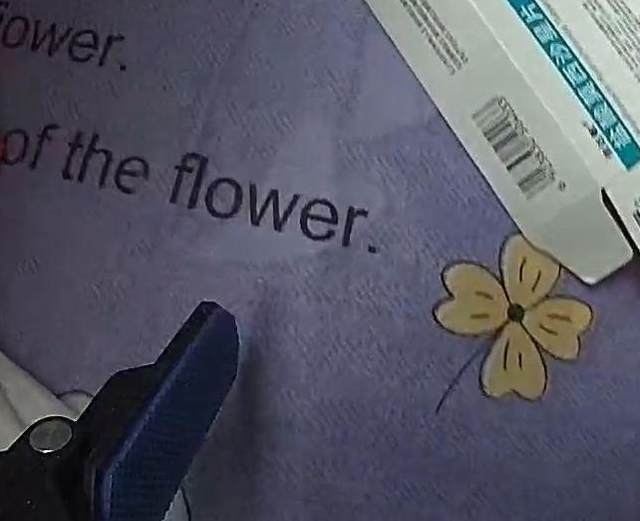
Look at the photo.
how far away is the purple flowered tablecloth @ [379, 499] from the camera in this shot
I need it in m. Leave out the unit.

0.138

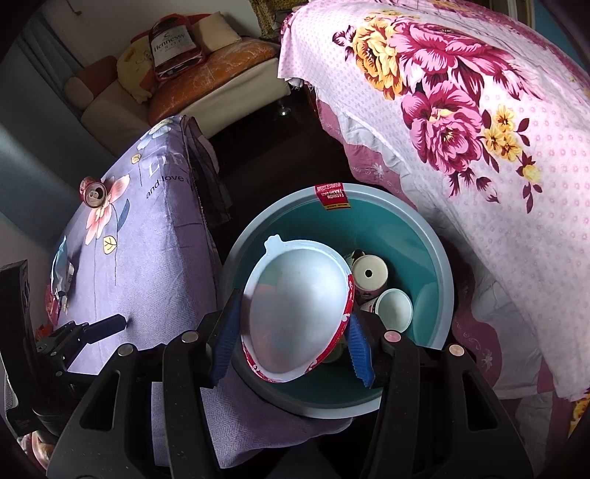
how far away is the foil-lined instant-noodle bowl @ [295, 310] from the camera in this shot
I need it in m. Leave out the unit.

0.112

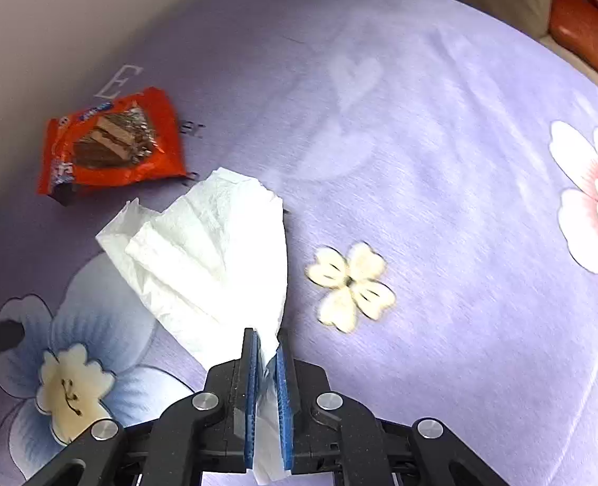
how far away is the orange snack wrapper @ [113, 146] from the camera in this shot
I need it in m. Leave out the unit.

0.160

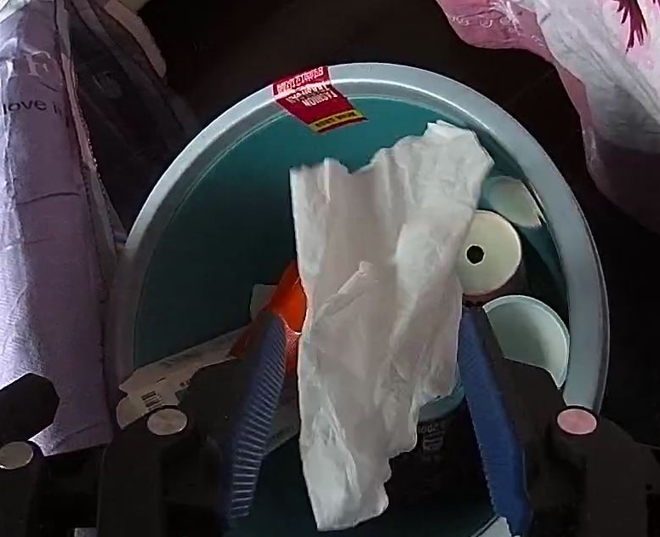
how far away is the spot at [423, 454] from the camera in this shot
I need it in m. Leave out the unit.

0.255

